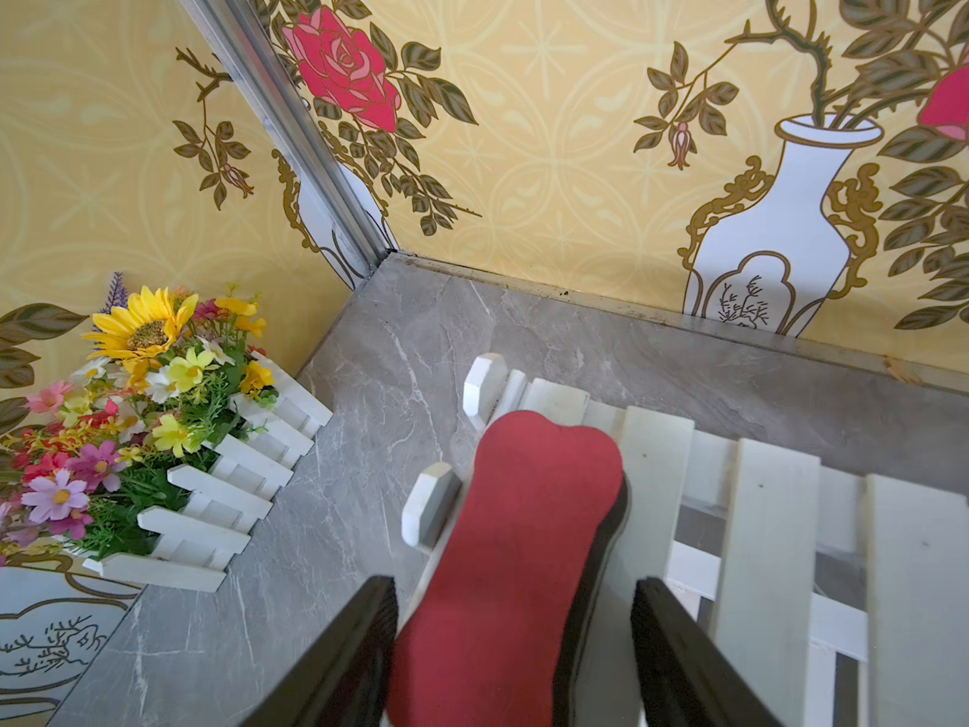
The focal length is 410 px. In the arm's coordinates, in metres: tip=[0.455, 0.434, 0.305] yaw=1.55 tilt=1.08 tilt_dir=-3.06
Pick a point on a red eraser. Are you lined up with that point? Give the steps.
Red eraser: at (529, 503)
Where the gripper would land if lowered straight down: (509, 599)
Gap right in the picture ≈ 0.007 m
Gap up in the picture ≈ 0.018 m
Picture right, in the arm's axes = (cos(yaw), sin(yaw)) = (cos(1.55), sin(1.55)) = (0.021, 1.000)
Picture up, in the arm's axes = (-sin(yaw), cos(yaw)) = (-1.000, 0.021)
Move = gap right × picture right + gap up × picture up = 0.007 × (0.021, 1.000) + 0.018 × (-1.000, 0.021) = (-0.018, 0.007) m
New position = tip + move = (0.455, 0.434) + (-0.018, 0.007) = (0.437, 0.441) m
Length of the move = √((-0.018)² + 0.007²) = 0.019 m
Lined up (within 0.02 m)? 0.019 < 0.02, so yes
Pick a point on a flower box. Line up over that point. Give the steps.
Flower box: at (166, 440)
Where the gripper would land if lowered straight down: (509, 599)
Gap right in the picture ≈ -0.299 m
Gap up in the picture ≈ 0.124 m
Picture right, in the arm's axes = (cos(yaw), sin(yaw)) = (cos(1.55), sin(1.55)) = (0.021, 1.000)
Picture up, in the arm's axes = (-sin(yaw), cos(yaw)) = (-1.000, 0.021)
Move = gap right × picture right + gap up × picture up = -0.299 × (0.021, 1.000) + 0.124 × (-1.000, 0.021) = (-0.130, -0.296) m
New position = tip + move = (0.455, 0.434) + (-0.130, -0.296) = (0.325, 0.138) m
Length of the move = √((-0.130)² + (-0.296)²) = 0.323 m
Already lined up (within 0.02 m)? 0.323 ≥ 0.02, so no
